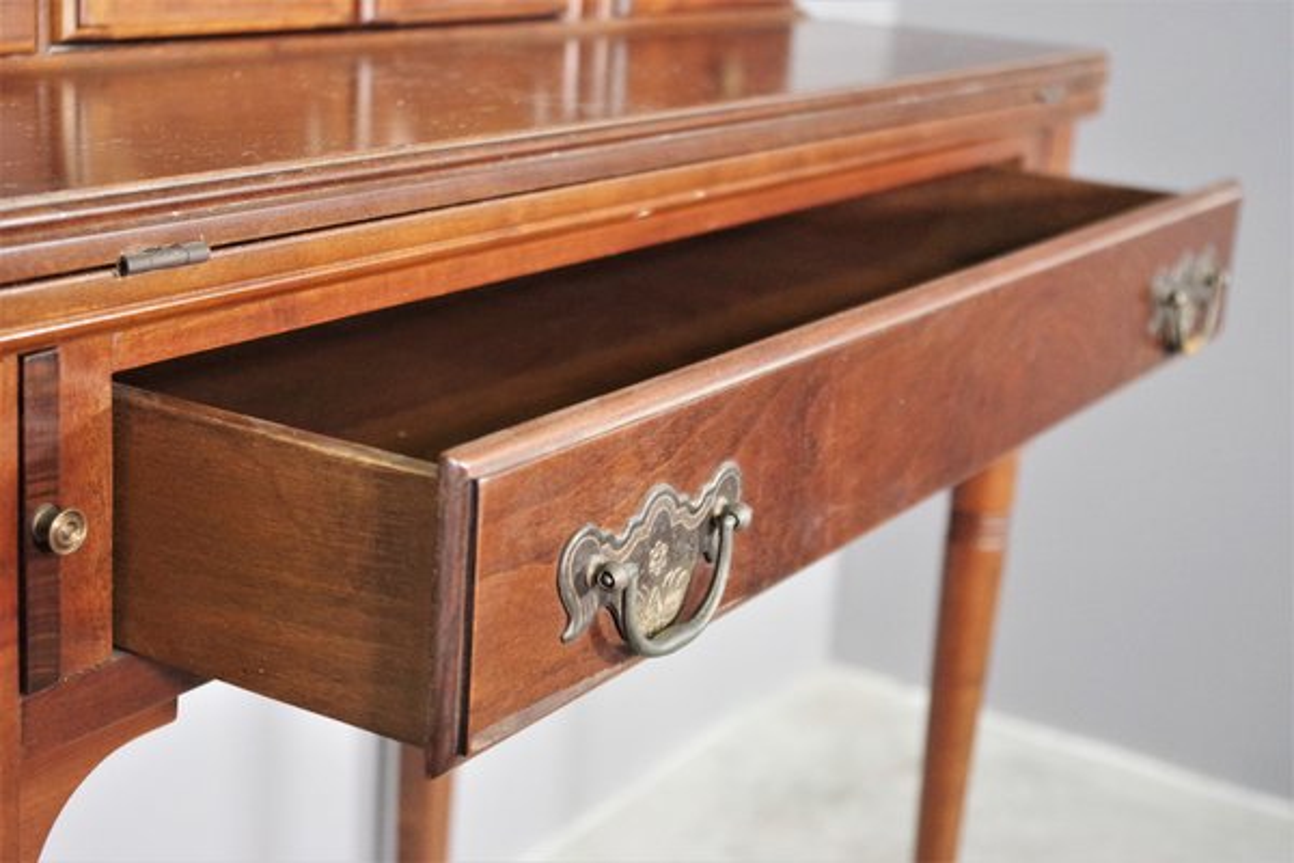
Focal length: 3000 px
**What depth would a depth sensor at the camera report for the brass hardware near (654, 566)?
1) 242 cm
2) 34 cm
3) 65 cm
4) 126 cm**
4

**Give me the depth of the drawer front panel.
1) 136 cm
2) 70 cm**
1

